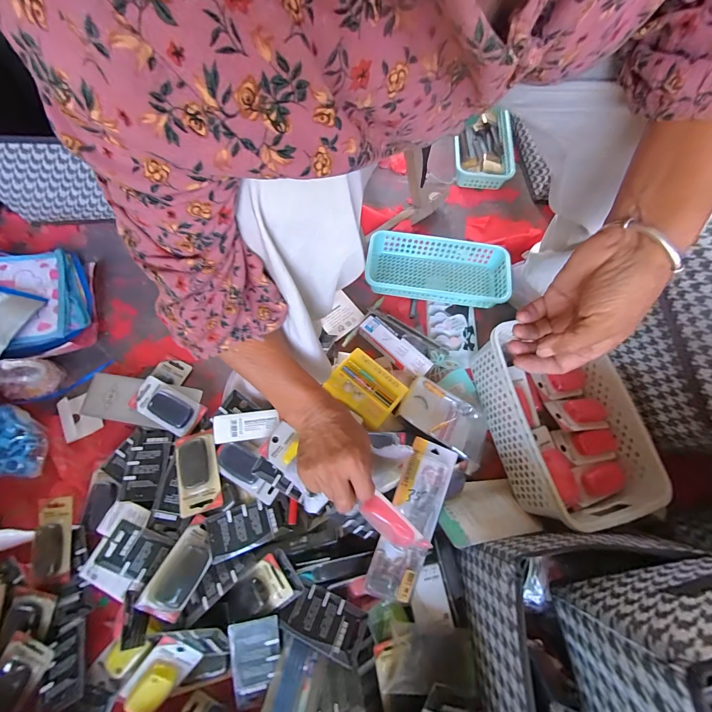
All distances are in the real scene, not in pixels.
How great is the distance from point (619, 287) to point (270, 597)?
0.493m

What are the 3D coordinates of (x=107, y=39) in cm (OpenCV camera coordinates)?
(-8.5, -10.8, 11.2)

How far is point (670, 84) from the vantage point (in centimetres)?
21.3

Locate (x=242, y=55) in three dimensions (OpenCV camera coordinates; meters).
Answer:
(-0.045, -0.120, 0.131)

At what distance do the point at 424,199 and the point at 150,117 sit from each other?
65.8 cm

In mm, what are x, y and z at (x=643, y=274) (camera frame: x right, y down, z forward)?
(191, -54, 218)

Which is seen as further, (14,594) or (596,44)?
(14,594)

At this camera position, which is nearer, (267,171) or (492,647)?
(267,171)

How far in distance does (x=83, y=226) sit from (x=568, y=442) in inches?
38.56

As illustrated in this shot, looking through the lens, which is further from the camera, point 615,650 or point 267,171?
point 615,650

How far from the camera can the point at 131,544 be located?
42.2 cm

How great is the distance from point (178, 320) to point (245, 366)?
73mm

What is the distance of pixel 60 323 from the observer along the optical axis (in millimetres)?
551

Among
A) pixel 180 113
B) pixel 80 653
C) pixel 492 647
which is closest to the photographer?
pixel 180 113

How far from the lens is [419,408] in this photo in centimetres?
56.0

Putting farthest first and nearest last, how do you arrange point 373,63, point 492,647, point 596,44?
point 492,647, point 596,44, point 373,63

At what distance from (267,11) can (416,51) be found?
8.2cm

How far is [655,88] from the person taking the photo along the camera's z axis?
0.222 meters

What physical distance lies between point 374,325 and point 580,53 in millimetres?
420

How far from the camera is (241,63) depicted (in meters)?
0.132

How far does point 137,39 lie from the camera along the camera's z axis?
116 millimetres

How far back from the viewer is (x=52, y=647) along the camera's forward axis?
0.426 m

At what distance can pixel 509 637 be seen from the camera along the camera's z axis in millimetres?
338
